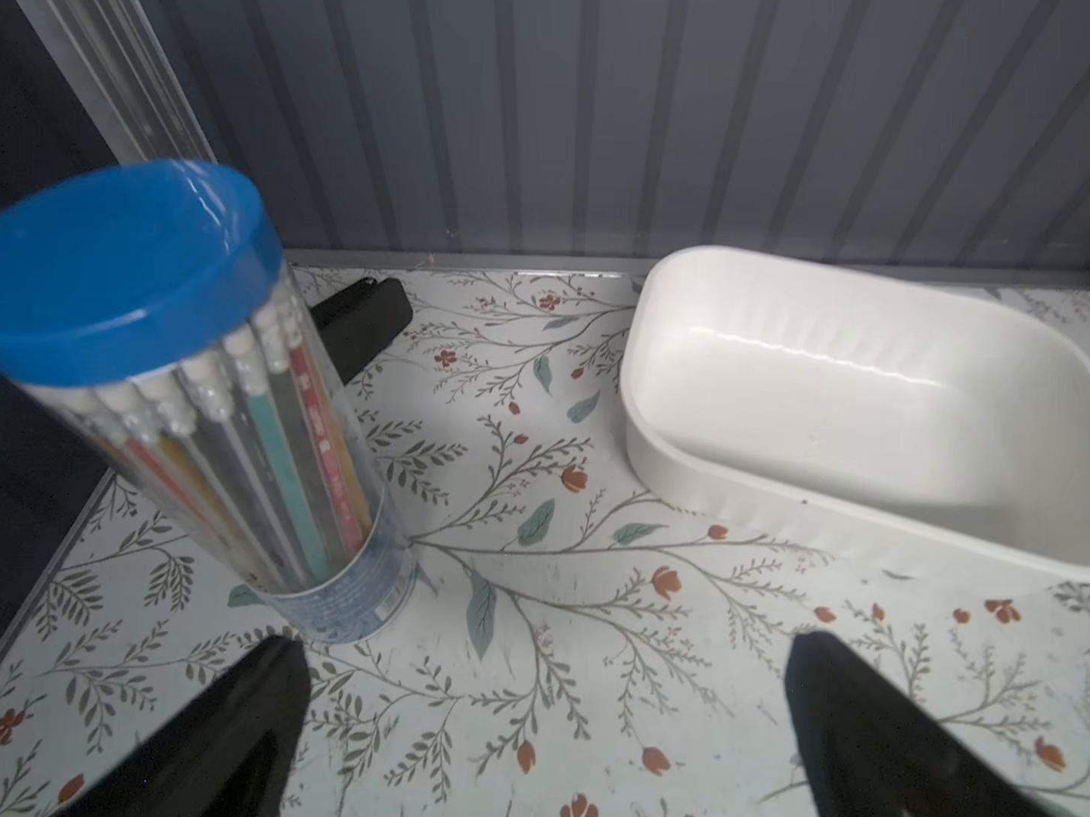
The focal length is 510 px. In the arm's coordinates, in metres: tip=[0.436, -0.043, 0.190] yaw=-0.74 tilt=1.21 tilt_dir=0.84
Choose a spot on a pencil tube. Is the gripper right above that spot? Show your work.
Pencil tube: pixel (129, 272)
Where the gripper would land: (549, 780)
Offset right in the picture ≈ -0.091 m
Offset up in the picture ≈ 0.064 m
Picture right, in the arm's axes = (cos(yaw), sin(yaw)) = (cos(-0.74), sin(-0.74)) = (0.738, -0.674)
Picture up, in the arm's axes = (-sin(yaw), cos(yaw)) = (0.674, 0.738)
Move = offset right * picture right + offset up * picture up = -0.091 * (0.738, -0.674) + 0.064 * (0.674, 0.738) = (-0.024, 0.109) m
Target = tip + move = (0.436, -0.043) + (-0.024, 0.109) = (0.412, 0.066) m
Distance to move = sqrt((-0.024)^2 + 0.109^2) = 0.112 m
Lined up (within 0.02 m)? 0.112 >= 0.02, so no
